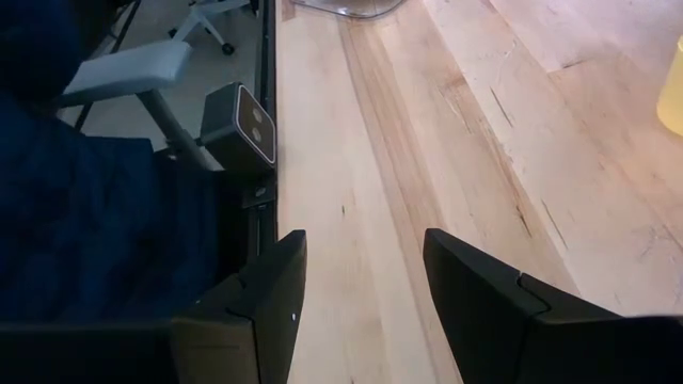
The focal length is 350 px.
the spot at pixel (481, 268) depth from viewpoint: 7.8 centimetres
nearest pick (the spot at pixel (320, 191), the spot at pixel (219, 18)): The spot at pixel (320, 191)
camera depth of the spot at pixel (351, 232): 20.1 centimetres
